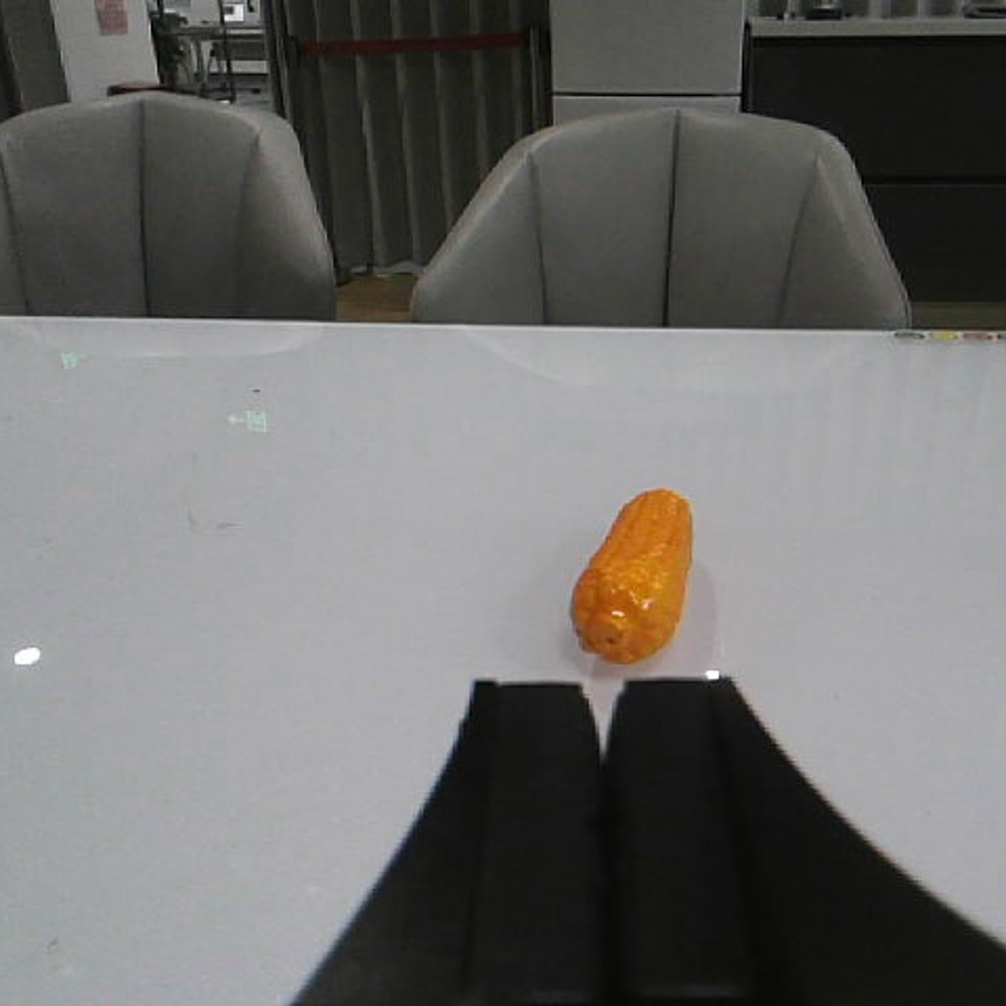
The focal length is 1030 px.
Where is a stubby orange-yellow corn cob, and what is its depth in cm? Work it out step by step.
Location: (629, 587)
Edge pixels: (596, 554), (684, 598)
Apparent size = sqrt((684 - 596)^2 + (598 - 554)^2) = 98 px
Physical size: about 4.3 cm
Depth = focal length * physical size / apparent size = 1030 * 4.3 / 98 = 45.2 cm
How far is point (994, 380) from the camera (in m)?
0.778
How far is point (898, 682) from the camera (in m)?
0.439
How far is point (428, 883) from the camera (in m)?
0.083
